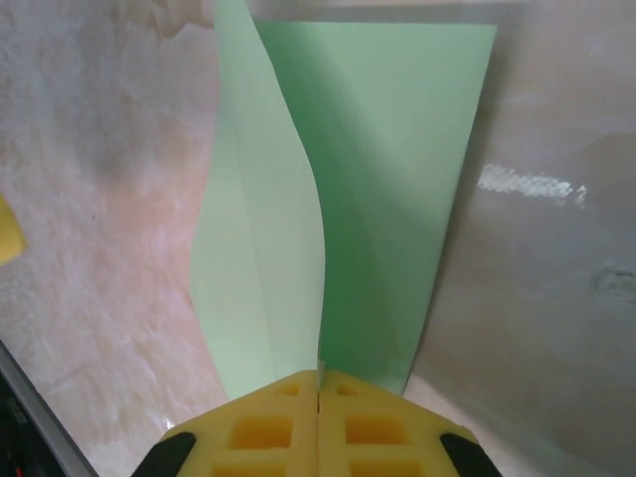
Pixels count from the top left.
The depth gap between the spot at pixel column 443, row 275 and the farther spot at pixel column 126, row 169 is 0.090m.
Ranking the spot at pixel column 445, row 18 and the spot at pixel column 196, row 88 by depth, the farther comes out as the spot at pixel column 196, row 88.
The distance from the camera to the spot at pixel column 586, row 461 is 0.078m.
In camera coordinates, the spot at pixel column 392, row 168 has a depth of 0.097m.
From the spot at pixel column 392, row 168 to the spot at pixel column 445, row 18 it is 0.034m.
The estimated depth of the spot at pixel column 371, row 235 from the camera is 0.104m.
